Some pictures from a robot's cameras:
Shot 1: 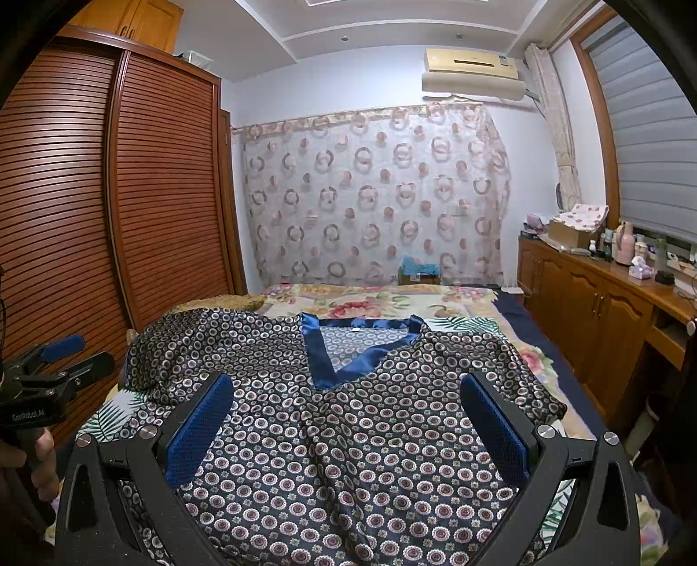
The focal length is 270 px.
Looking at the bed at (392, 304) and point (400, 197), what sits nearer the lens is the bed at (392, 304).
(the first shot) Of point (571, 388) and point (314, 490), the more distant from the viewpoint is point (571, 388).
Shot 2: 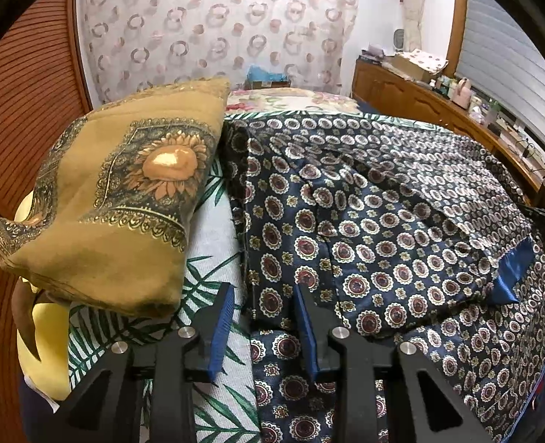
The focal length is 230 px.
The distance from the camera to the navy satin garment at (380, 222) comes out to 0.17 m.
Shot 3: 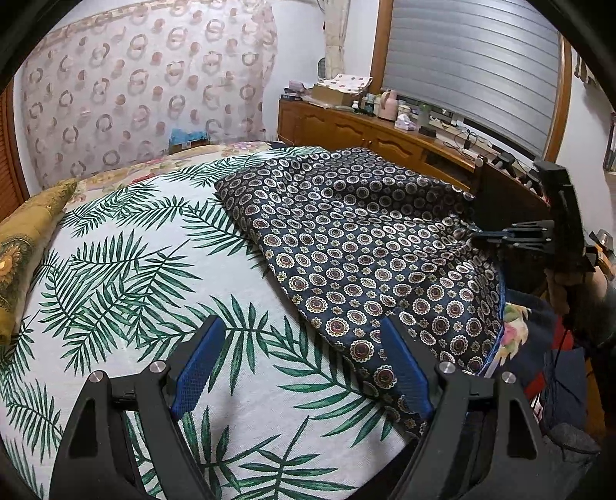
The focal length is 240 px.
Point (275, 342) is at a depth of 0.17 m.
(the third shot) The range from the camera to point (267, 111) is 1.92 m.
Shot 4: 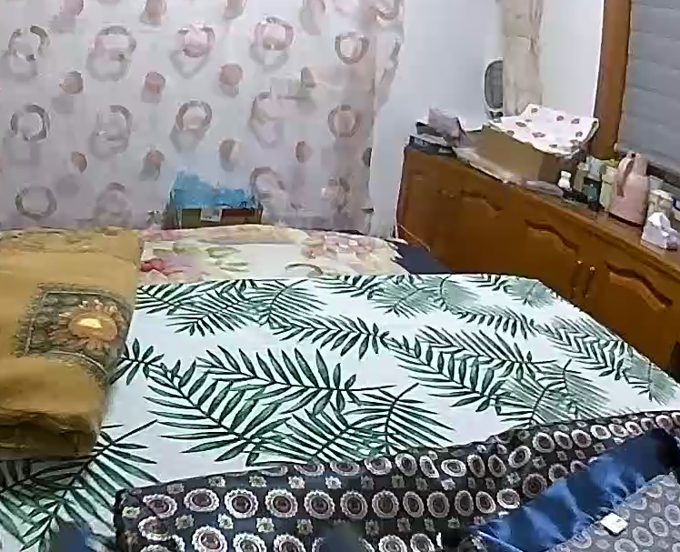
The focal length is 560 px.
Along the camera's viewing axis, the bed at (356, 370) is 0.43 m out.
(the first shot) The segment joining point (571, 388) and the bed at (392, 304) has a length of 0.95 m.
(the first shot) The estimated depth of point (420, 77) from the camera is 1.75 m.
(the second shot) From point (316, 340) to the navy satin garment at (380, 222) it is 0.13 m.
